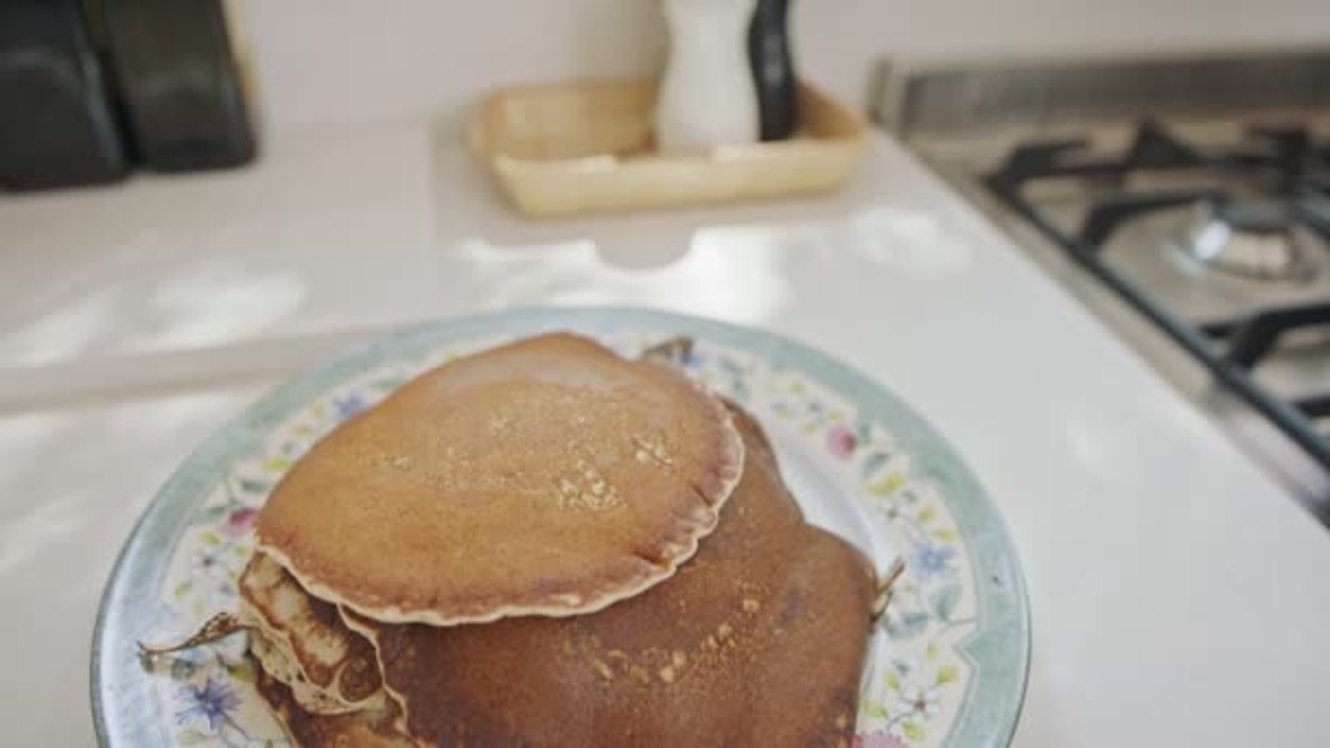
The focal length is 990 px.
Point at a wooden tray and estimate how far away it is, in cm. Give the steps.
Position in the image: (626, 165)
Edges: (473, 147), (858, 156)
Span in the image = √((858 − 473)² + (156 − 147)²) = 385 px
True span ≈ 19.6 cm
Distance from the camera = focal length × true span ÷ span in the image = 990 × 19.6 ÷ 385 = 50.4 cm
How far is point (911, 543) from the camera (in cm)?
32.4
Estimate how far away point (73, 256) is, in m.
0.431
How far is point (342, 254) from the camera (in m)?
0.433
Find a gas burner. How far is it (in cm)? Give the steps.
Position in the image: (1252, 239)
Edges: (1186, 228), (1324, 250)
Span in the image = √((1324 − 1186)² + (250 − 228)²) = 140 px
True span ≈ 7.2 cm
Distance from the camera = focal length × true span ÷ span in the image = 990 × 7.2 ÷ 140 = 50.9 cm
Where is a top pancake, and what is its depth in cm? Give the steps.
Position in the image: (508, 488)
Edges: (259, 541), (740, 440)
Span in the image = √((740 − 259)² + (541 − 440)²) = 491 px
True span ≈ 14.1 cm
Distance from the camera = focal length × true span ÷ span in the image = 990 × 14.1 ÷ 491 = 28.4 cm
